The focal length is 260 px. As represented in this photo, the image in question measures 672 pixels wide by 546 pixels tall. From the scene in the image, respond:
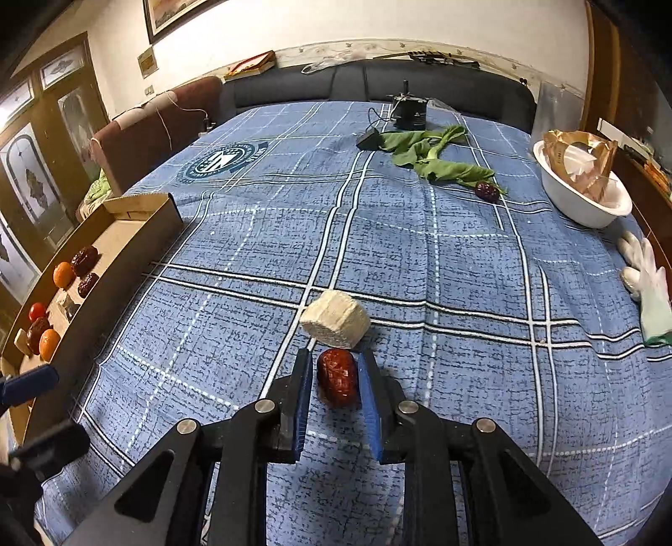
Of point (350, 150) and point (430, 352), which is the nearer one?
point (430, 352)

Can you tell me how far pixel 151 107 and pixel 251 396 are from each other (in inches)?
67.06

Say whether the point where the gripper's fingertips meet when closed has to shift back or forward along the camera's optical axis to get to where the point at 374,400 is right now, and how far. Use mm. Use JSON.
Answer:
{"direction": "back", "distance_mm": 45}

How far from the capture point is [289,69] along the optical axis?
101.1 cm

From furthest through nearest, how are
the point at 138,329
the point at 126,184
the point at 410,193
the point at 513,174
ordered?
the point at 126,184 > the point at 513,174 > the point at 410,193 > the point at 138,329

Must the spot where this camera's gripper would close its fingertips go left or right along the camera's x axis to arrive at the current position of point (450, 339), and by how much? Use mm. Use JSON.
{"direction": "right", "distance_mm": 67}

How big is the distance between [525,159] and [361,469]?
1.431ft

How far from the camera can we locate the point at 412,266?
17.2cm

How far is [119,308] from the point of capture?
0.582 feet

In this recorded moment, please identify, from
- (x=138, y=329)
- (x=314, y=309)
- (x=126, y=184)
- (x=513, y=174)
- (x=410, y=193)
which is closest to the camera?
(x=314, y=309)

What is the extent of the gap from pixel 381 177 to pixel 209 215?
18.0cm

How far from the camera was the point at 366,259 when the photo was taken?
0.585 feet

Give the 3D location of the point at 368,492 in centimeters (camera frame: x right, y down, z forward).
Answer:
(1.7, 9.5, 9.2)

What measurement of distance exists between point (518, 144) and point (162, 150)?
1.705 metres

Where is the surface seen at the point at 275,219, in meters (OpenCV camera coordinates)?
(-0.048, -0.060, 0.209)

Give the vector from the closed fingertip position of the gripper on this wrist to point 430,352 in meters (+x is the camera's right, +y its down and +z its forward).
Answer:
(0.053, -0.002, 0.003)

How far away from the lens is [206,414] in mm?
122

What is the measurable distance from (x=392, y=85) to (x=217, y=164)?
3.351 ft

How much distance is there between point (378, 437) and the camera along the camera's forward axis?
0.228 feet

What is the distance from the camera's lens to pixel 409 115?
330 mm

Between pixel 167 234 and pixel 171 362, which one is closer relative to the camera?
pixel 171 362

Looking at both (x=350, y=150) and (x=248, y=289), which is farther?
(x=350, y=150)

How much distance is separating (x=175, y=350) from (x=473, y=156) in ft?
1.322

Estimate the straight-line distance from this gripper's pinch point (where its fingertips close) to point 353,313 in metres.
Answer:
0.026

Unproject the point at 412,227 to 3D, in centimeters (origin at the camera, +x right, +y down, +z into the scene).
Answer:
(6.5, -5.0, 19.7)

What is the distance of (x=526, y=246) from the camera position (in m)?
0.176

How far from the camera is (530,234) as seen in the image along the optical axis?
184 mm
